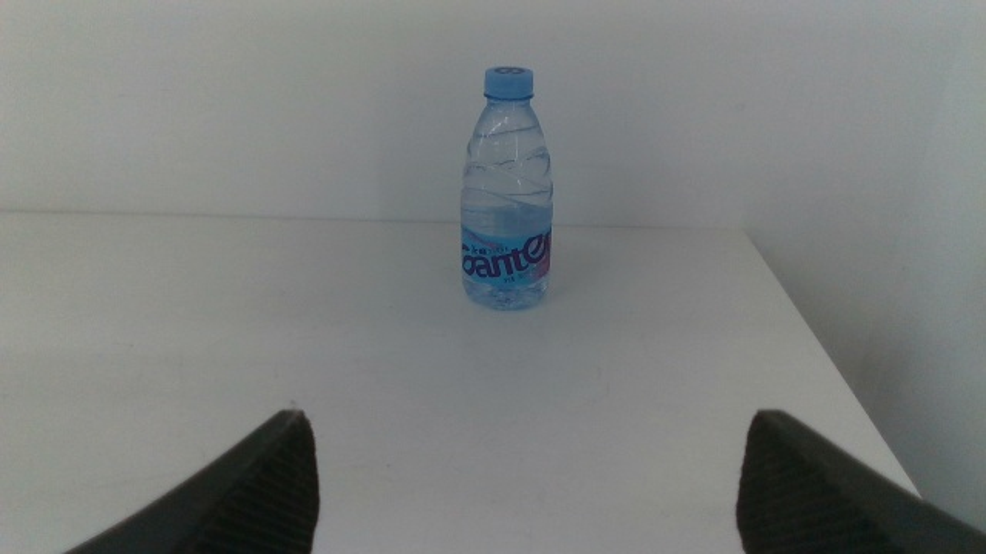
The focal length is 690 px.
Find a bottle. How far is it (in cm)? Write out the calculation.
Pixel: (509, 185)
Edges: (506, 66), (506, 308)
Span in pixels = 308 - 66 = 242 px
True span ≈ 16.9 cm
Distance from the camera = focal length · true span / span in pixels = 690 · 16.9 / 242 = 48.2 cm
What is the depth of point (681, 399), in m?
0.424
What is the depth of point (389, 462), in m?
0.369
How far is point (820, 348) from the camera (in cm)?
48.1
